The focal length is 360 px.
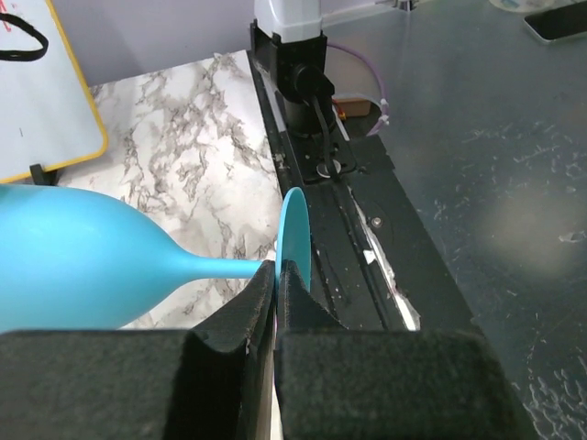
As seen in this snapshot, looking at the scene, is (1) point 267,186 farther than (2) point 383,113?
No

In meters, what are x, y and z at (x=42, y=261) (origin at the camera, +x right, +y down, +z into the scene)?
(-0.107, 0.016, 0.150)

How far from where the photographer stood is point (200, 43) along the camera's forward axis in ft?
2.230

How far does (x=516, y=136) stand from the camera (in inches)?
17.97

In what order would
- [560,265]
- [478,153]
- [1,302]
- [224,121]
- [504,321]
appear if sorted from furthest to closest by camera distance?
[224,121] > [478,153] > [560,265] > [504,321] > [1,302]

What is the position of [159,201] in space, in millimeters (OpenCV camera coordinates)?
(-180, -31, 469)

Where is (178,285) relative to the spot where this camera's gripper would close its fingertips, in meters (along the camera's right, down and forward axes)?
(-0.051, 0.011, 0.025)

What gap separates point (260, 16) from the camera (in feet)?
1.226

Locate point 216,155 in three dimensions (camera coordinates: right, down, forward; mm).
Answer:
(-112, -97, 505)

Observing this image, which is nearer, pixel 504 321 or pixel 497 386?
pixel 497 386

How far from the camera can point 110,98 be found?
62.1 centimetres

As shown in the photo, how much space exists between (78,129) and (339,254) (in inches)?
15.55

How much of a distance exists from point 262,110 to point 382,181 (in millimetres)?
227

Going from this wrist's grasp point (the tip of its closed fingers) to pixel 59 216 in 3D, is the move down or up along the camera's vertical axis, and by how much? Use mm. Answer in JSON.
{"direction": "up", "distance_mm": 22}

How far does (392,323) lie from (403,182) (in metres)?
0.175

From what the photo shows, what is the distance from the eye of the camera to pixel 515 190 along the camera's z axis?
411 millimetres

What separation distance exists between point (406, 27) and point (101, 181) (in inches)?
22.21

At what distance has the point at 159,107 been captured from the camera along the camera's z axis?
0.588m

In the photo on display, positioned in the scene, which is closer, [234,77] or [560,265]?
[560,265]

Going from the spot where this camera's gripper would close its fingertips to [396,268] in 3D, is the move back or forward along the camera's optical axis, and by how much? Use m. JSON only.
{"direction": "forward", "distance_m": 0.223}

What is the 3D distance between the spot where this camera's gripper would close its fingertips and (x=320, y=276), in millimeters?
238

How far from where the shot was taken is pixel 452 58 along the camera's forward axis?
0.562m

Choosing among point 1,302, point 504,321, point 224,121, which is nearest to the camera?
point 1,302

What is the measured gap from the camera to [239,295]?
0.104 meters

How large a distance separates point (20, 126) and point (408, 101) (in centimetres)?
53.7

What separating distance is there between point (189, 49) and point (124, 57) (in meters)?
0.121

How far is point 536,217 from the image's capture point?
1.270 ft
